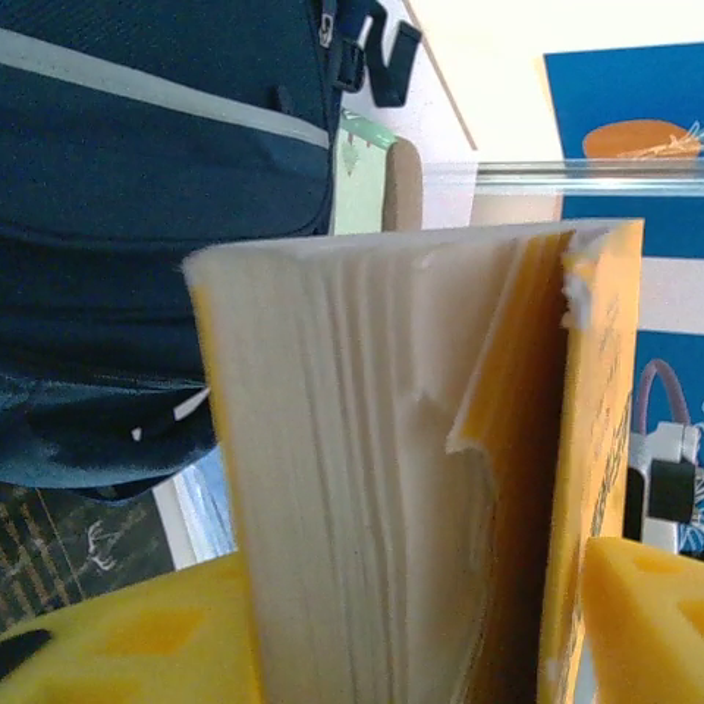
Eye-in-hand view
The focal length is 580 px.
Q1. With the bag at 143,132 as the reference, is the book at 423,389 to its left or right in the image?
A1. right

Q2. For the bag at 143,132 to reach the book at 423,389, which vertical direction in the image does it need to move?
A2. down

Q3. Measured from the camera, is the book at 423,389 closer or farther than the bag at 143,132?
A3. closer

